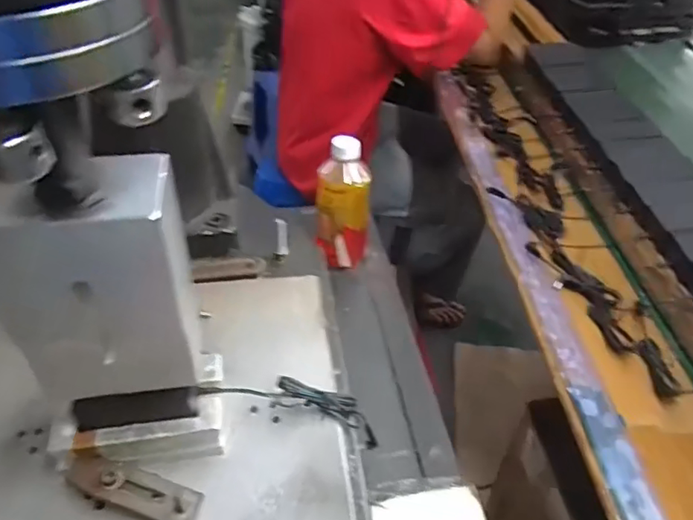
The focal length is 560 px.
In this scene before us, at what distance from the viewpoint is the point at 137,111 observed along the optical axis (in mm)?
298

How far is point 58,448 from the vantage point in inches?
17.37

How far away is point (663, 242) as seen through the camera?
0.613 metres

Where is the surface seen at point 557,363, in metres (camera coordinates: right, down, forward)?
(0.217, 0.107, 0.573)

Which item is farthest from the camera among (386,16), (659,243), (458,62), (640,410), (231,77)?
(231,77)

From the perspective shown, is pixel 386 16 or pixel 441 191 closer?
pixel 386 16

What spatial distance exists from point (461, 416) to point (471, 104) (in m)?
0.795

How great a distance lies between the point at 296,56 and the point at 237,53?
1365 millimetres

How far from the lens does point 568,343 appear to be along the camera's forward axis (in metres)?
0.599

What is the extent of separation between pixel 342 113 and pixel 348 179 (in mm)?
440

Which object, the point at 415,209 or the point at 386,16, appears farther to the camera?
the point at 415,209

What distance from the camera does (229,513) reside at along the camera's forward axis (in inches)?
17.82

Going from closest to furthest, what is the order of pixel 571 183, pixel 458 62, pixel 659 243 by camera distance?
pixel 659 243
pixel 571 183
pixel 458 62

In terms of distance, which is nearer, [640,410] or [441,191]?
[640,410]

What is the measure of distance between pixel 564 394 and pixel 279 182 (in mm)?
891

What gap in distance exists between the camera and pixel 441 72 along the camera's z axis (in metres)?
1.047

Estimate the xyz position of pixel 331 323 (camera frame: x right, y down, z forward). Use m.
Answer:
(-0.016, 0.069, 0.611)

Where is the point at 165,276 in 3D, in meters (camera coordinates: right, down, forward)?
(-0.113, 0.011, 0.356)

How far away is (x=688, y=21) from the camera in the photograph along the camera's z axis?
1.269 meters

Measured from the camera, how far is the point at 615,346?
58.7cm

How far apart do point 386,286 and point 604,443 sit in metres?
0.348

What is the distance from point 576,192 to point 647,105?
1.226 feet

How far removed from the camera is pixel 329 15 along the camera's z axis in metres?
0.987
